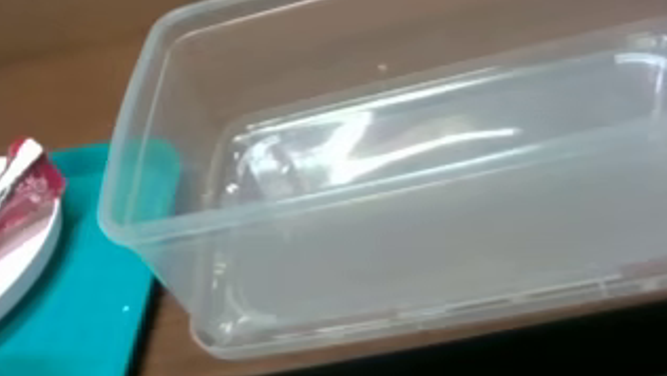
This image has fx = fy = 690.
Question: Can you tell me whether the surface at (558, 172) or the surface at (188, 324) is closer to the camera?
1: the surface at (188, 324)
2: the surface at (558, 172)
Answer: 2

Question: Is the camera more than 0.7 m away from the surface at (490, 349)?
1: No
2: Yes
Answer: 1

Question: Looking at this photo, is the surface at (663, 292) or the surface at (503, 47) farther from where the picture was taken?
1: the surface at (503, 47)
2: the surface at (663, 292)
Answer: 1

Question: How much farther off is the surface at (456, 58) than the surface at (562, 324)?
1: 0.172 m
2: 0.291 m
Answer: 1

